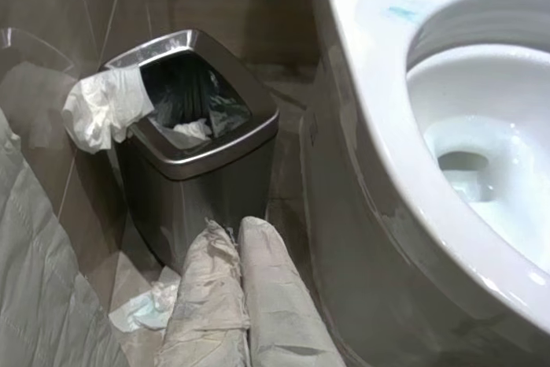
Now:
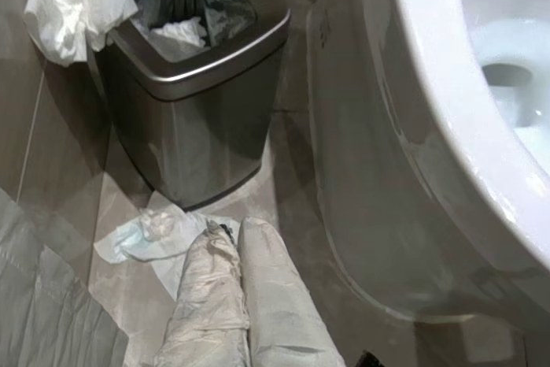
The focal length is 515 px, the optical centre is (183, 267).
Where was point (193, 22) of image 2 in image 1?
[200, 122]
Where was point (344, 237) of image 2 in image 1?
[338, 307]
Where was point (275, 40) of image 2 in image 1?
[267, 132]
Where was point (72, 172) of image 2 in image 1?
[93, 249]
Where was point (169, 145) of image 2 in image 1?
[179, 221]
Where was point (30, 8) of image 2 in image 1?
[67, 107]
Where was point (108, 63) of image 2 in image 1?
[127, 156]
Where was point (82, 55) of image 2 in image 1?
[107, 144]
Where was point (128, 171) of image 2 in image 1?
[142, 251]
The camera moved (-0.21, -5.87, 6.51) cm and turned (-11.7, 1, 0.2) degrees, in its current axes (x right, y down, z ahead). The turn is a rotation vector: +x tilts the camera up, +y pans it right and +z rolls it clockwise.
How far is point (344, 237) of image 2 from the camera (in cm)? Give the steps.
In image 1: (338, 307)
Lens distortion: small
Without the rotation = (338, 307) rotated by (11.7, -1, -0.2) degrees = (329, 201)
Shift in y = 201 - 237 = -36 px
Pixels from centre = 201 - 267 = -66 px
Depth = (focal length * move down - pixels from centre * move ahead) / shift = (515 * (-5.87) - (-66) * 6.51) / (-36) = (-3023.05 - (-429.66)) / (-36) = -2593.39 / (-36) = 72.0 cm
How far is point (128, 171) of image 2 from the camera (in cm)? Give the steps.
In image 1: (142, 251)
Lens distortion: small
Without the rotation = (142, 251) rotated by (11.7, -1, -0.2) degrees = (131, 144)
Shift in y = 144 - 171 = -27 px
Pixels from centre = 144 - 267 = -123 px
Depth = (focal length * move down - pixels from centre * move ahead) / shift = (515 * (-5.87) - (-123) * 6.51) / (-27) = (-3023.05 - (-800.73)) / (-27) = -2222.32 / (-27) = 82.3 cm
